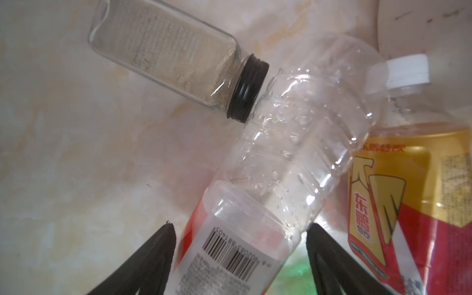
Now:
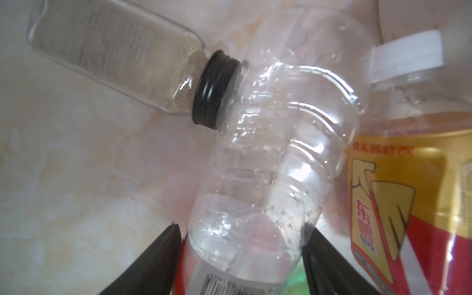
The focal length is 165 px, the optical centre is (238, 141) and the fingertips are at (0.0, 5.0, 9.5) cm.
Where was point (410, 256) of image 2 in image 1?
[400, 239]
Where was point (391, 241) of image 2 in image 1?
[384, 227]
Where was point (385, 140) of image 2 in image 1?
[381, 140]
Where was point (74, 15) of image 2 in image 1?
[134, 20]
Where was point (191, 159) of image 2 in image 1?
[208, 151]
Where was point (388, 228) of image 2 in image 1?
[382, 215]
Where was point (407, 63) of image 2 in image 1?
[400, 78]
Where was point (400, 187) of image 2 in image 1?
[394, 179]
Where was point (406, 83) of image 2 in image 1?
[399, 94]
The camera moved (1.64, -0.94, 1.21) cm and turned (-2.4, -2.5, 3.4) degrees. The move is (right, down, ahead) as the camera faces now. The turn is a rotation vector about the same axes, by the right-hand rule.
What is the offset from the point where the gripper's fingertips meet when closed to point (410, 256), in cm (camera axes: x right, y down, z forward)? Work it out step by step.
Same point in image 1: (400, 239)
Lens distortion: small
Without the rotation = (400, 239) rotated by (2.4, 2.5, -3.4) degrees = (416, 224)
Parallax in y = 224 - 256 = -32 px
Pixels from centre = 224 - 141 = 83 px
Depth = (focal length * move down - pixels from centre * move ahead) / parallax = (165 * (-0.94) - 83 * 1.21) / (-32) = (-155.1 - 100.43) / (-32) = -255.53 / (-32) = 8.0 cm
Right of the camera: about 8.4 cm
Down from the camera: about 5.2 cm
From the fingertips = (right, down, depth) - fingertips = (8.4, 5.2, 8.0) - (0.0, 5.0, 9.5) = (8.4, 0.2, -1.5) cm
Between the fingers? no
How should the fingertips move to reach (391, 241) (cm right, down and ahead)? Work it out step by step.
Same point in image 1: (384, 227)
Lens distortion: small
Without the rotation = (384, 227) rotated by (2.4, 2.5, -3.4) degrees = (399, 213)
Parallax in y = 213 - 241 = -28 px
Pixels from centre = 213 - 141 = 72 px
Depth = (focal length * move down - pixels from centre * move ahead) / parallax = (165 * (-0.94) - 72 * 1.21) / (-28) = (-155.1 - 87.12) / (-28) = -242.22 / (-28) = 8.7 cm
Right of the camera: about 8.1 cm
Down from the camera: about 4.9 cm
From the fingertips = (right, down, depth) - fingertips = (8.1, 4.9, 8.7) - (0.0, 5.0, 9.5) = (8.1, -0.1, -0.8) cm
Between the fingers? no
